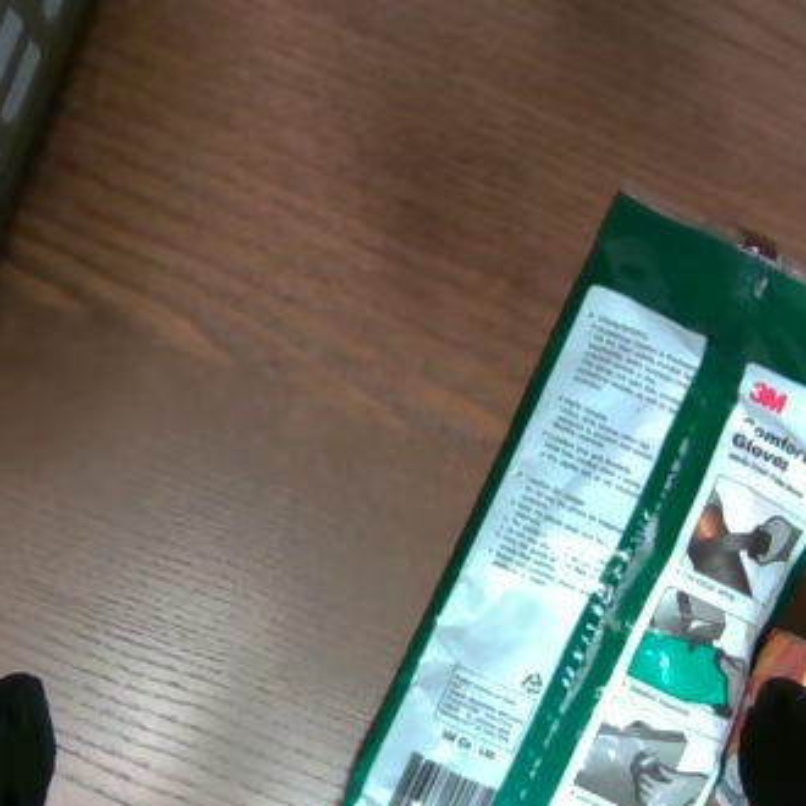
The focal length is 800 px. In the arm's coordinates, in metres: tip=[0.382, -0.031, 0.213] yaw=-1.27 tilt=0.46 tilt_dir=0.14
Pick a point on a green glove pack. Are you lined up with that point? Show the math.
Green glove pack: pixel (714, 379)
Where the gripper would land: (343, 522)
Offset right in the image ~ 0.145 m
Offset up in the image ~ 0.059 m
Image right, in the arm's axes = (cos(yaw), sin(yaw)) = (cos(-1.27), sin(-1.27)) = (0.296, -0.955)
Image up, in the arm's axes = (-sin(yaw), cos(yaw)) = (0.955, 0.296)
Move = offset right * image right + offset up * image up = 0.145 * (0.296, -0.955) + 0.059 * (0.955, 0.296) = (0.099, -0.121) m
Target = tip + move = (0.382, -0.031) + (0.099, -0.121) = (0.481, -0.152) m
Length of the move = sqrt(0.099**2 + (-0.121)**2) = 0.156 m
Lined up (within 0.02 m)? 0.156 >= 0.02, so no
